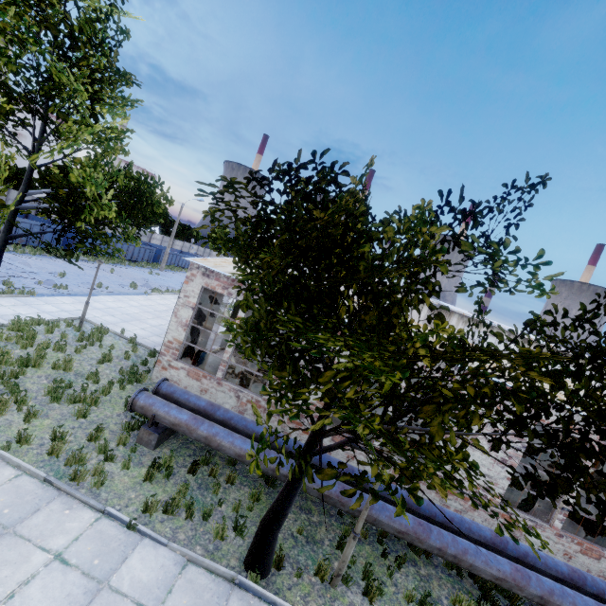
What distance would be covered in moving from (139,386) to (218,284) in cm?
478

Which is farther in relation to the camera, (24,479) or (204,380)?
(204,380)

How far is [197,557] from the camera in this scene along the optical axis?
5945 mm

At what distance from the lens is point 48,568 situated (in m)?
5.04

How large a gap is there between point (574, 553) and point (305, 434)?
952 centimetres

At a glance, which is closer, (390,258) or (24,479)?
(390,258)

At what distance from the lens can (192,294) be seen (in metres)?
11.6

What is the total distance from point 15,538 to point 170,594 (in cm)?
287

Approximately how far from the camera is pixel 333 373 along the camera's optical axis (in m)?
3.40

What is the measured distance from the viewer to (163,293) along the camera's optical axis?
26.7m

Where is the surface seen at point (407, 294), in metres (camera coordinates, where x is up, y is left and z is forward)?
(0.10, -1.20, 3.47)

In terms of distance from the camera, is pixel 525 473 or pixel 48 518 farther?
pixel 48 518

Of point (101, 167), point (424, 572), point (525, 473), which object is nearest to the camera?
point (525, 473)

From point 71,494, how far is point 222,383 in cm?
562

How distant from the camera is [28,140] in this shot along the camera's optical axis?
5581 centimetres

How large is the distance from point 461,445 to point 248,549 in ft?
16.2

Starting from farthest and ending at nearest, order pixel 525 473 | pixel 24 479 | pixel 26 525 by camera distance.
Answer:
pixel 24 479 > pixel 26 525 > pixel 525 473

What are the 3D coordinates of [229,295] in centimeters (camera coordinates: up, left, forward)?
(27, 276, 1141)

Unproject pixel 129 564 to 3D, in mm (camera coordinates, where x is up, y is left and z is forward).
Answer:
(-4746, 3149, 5492)

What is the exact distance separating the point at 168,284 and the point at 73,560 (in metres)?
29.2

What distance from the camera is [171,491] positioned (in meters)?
7.36

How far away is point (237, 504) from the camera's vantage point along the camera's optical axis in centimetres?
747

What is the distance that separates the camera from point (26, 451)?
698 cm
